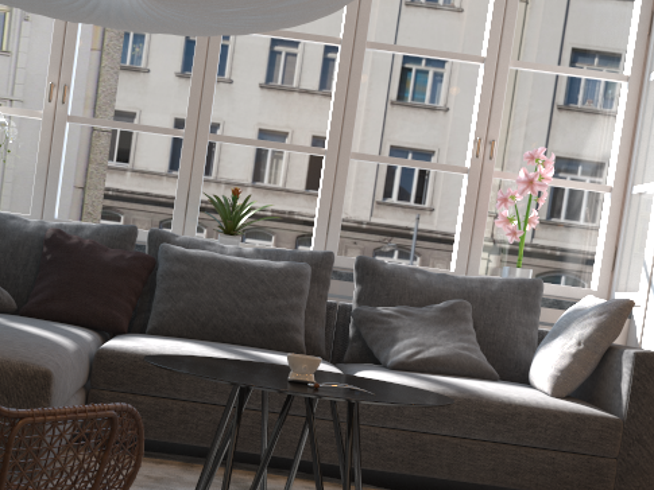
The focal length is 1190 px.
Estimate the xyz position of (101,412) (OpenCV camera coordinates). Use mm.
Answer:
(-427, 318, 2224)

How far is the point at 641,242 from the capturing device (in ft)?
93.5

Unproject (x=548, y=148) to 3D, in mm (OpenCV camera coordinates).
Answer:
(9780, -4238, 55517)

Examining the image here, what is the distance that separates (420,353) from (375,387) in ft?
4.86

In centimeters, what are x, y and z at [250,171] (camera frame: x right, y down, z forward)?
(-392, -371, 6086)

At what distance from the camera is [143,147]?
61816mm

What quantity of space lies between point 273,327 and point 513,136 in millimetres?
52072

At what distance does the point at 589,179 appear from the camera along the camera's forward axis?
180 feet

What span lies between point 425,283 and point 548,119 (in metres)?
51.6

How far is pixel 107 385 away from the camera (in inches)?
165

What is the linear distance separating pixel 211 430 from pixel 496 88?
2.50 metres

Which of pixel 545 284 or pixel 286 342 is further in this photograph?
pixel 545 284

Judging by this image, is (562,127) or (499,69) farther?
(562,127)

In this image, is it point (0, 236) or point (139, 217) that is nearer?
point (0, 236)

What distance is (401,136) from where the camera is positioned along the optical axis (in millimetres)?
59479

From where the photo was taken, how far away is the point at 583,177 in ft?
180

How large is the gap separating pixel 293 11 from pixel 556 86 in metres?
53.6

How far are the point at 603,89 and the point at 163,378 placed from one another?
5300 cm

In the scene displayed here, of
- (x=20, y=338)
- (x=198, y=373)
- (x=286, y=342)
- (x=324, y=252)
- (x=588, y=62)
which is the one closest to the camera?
(x=198, y=373)

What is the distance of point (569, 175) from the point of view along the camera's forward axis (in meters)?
55.2

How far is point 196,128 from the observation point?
18.9 feet

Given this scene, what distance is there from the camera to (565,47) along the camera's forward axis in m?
55.7

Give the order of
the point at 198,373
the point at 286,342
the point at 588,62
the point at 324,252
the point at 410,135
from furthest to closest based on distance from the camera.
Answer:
the point at 410,135, the point at 588,62, the point at 324,252, the point at 286,342, the point at 198,373
